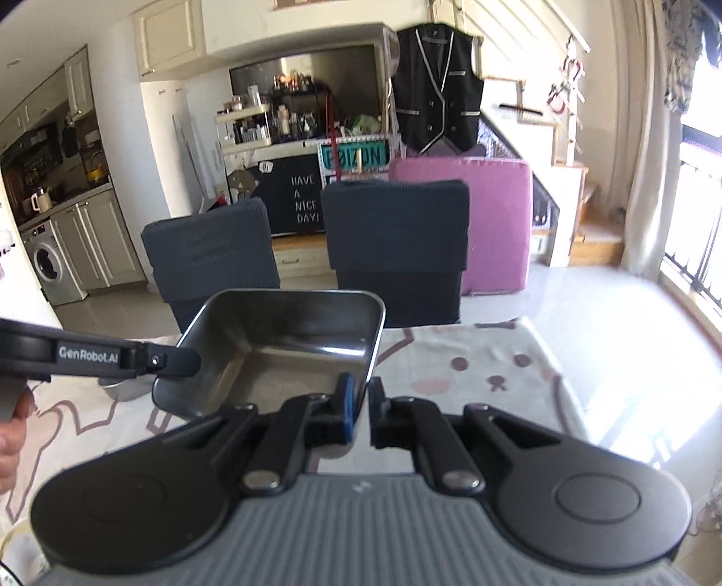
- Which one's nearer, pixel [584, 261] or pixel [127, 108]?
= pixel [127, 108]
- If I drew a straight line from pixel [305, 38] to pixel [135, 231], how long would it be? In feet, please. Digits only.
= 5.6
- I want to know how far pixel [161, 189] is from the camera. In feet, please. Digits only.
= 5.9
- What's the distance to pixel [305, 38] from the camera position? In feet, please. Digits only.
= 4.7
